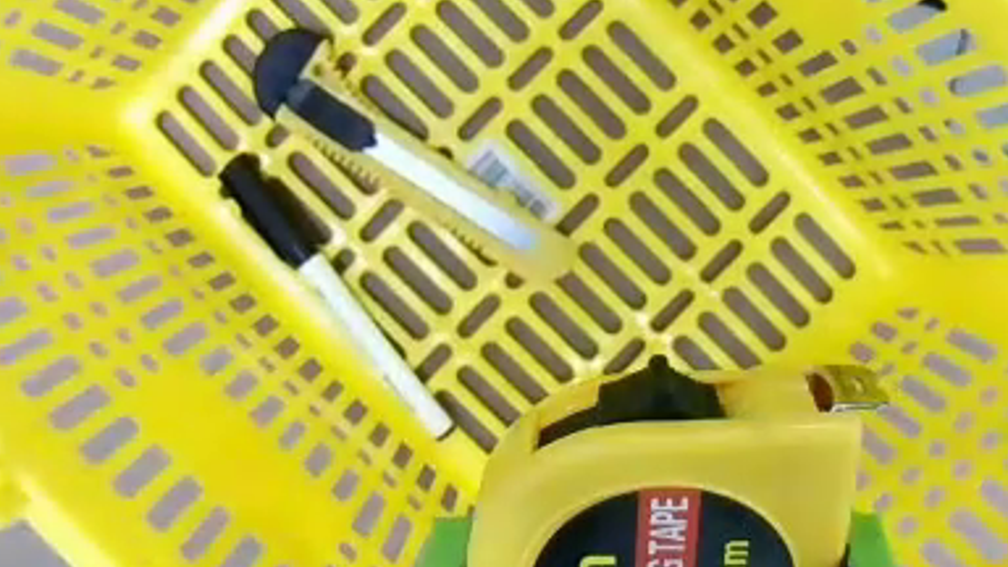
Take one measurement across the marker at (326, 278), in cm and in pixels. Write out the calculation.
Real size ≈ 13.3 cm
Endpoints: (232, 164), (450, 426)
Size in the image = sqrt((450 - 232)^2 + (426 - 164)^2) = 341 px
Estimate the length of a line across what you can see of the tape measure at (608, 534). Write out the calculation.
Real size ≈ 4.9 cm
Endpoints: (475, 527), (844, 547)
Size in the image = sqrt((844 - 475)^2 + (547 - 527)^2) = 370 px
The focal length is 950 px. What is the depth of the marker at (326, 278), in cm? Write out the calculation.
Depth = focal length * real size / size in the image = 950 * 13.3 / 341 = 37.1 cm
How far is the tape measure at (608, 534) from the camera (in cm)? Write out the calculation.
Depth = focal length * real size / size in the image = 950 * 4.9 / 370 = 12.6 cm
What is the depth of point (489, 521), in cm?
11.7
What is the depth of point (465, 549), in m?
0.125
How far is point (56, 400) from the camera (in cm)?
21.1
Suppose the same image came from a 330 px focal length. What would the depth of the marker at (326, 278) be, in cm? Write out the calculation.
Depth = focal length * real size / size in the image = 330 * 13.3 / 341 = 12.9 cm
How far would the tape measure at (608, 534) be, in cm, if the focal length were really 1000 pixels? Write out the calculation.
Depth = focal length * real size / size in the image = 1000 * 4.9 / 370 = 13.2 cm
